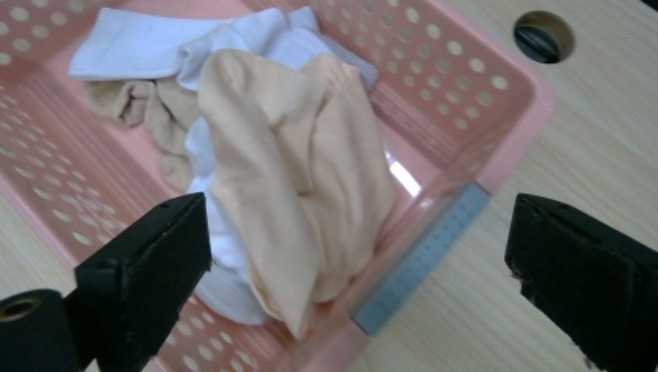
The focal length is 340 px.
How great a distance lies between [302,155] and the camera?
19.6 centimetres

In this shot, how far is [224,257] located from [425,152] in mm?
151

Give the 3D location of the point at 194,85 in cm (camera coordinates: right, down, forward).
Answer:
(-8.3, -6.2, 21.0)

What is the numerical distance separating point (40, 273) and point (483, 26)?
1.186ft

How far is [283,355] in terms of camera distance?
186 millimetres

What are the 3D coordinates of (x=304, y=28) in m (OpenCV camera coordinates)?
(-0.017, -0.111, 0.238)

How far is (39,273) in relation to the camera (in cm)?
21.4

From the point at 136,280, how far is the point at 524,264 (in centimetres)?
8.7

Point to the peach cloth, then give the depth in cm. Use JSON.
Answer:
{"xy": [310, 179], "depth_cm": 19.8}

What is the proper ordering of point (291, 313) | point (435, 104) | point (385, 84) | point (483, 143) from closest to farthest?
point (291, 313) → point (483, 143) → point (435, 104) → point (385, 84)

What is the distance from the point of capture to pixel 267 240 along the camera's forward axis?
0.168 meters

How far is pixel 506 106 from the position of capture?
18.1 centimetres

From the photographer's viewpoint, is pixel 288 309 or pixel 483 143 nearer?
pixel 288 309

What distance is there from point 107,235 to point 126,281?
13.8cm

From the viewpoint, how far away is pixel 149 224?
7.4 centimetres

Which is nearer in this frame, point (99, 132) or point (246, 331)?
point (246, 331)

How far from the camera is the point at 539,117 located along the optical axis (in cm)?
15.6

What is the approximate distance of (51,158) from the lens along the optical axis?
0.636 feet

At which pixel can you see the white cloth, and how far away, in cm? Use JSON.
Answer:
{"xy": [133, 42], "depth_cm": 24.1}
